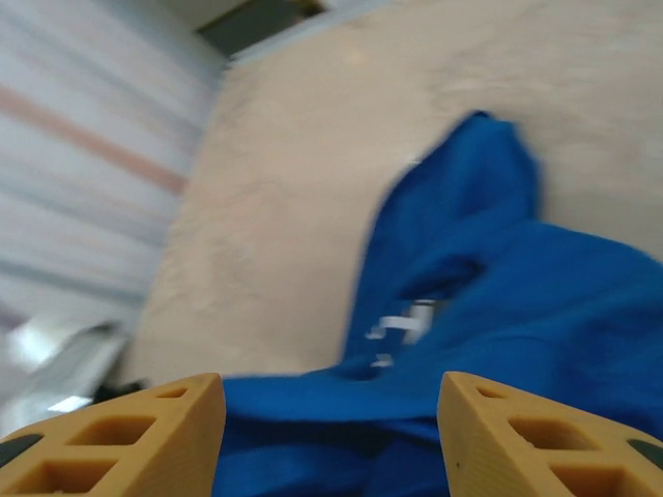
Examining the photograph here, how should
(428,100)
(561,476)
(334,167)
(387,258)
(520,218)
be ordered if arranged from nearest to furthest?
(561,476) < (520,218) < (387,258) < (428,100) < (334,167)

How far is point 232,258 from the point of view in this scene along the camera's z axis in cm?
55.5

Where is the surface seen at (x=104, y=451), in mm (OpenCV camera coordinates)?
(-33, 31, 60)

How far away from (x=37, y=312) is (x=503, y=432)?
73.2 cm

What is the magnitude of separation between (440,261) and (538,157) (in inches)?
4.91

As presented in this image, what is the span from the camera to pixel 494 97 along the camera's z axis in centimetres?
37.5

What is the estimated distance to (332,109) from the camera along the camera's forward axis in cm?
52.4

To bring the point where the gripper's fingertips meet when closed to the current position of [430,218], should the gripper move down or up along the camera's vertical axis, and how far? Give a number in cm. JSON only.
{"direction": "up", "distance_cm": 5.6}

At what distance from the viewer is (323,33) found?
59.8cm

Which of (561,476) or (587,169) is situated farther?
(587,169)

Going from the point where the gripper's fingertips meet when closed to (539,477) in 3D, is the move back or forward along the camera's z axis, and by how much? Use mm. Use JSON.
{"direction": "back", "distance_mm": 39}

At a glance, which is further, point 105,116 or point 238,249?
point 105,116

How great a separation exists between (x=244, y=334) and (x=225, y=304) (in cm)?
6.3

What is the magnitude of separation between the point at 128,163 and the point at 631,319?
0.733 metres

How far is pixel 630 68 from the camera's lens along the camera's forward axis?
1.009ft

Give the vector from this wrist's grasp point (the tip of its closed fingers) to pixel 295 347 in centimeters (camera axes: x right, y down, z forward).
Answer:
(-3.6, 7.3, 33.6)

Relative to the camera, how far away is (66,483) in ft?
0.200

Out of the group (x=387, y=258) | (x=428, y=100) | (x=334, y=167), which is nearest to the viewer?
(x=387, y=258)

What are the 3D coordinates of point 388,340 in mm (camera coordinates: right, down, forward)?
(44, 69, 300)

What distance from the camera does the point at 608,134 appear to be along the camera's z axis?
0.302 metres

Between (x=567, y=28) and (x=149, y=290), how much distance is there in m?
0.656

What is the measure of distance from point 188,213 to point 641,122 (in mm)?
603

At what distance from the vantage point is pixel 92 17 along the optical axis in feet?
2.139

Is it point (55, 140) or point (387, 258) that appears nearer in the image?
point (387, 258)

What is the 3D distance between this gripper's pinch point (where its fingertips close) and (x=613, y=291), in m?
0.210

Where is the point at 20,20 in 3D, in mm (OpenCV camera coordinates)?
(-446, -326, 585)

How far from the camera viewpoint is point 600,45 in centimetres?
32.8
